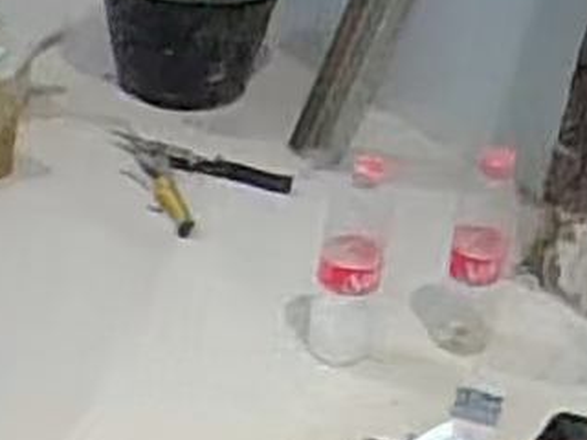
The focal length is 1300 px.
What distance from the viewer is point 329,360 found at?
1.342m

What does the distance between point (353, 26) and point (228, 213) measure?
0.271 metres

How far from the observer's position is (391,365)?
1.347 metres

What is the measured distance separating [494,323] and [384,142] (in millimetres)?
392

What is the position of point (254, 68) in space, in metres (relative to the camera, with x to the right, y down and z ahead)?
(-0.053, -0.201, 1.723)

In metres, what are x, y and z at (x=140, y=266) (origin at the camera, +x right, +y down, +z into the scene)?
(-0.171, 0.052, 1.442)

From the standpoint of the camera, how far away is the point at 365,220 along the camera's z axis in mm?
1531

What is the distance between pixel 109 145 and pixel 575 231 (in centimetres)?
57.2

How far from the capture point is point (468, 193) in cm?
155.2

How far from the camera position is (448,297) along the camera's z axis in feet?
4.626

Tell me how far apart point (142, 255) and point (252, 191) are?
0.603 ft

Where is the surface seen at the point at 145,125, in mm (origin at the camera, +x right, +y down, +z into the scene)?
(-192, -123, 1676)

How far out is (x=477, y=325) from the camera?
1.392 m

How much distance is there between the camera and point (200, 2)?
5.322 feet

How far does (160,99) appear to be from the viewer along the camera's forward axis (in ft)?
5.648

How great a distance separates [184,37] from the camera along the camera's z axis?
65.05 inches
